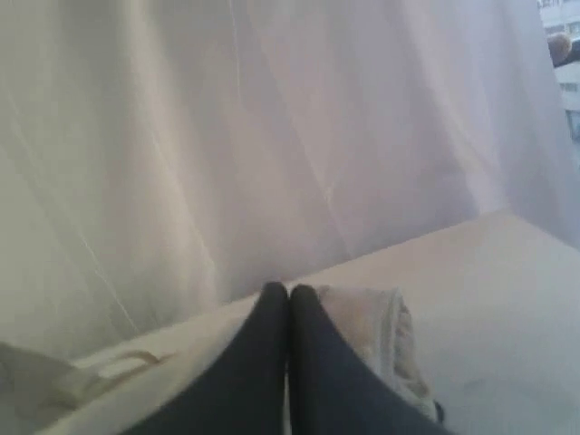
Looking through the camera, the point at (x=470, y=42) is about 0.731 m away.
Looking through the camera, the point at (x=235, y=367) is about 0.077 m away.
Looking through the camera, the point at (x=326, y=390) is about 0.071 m away.
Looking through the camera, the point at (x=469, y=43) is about 0.731 m away.
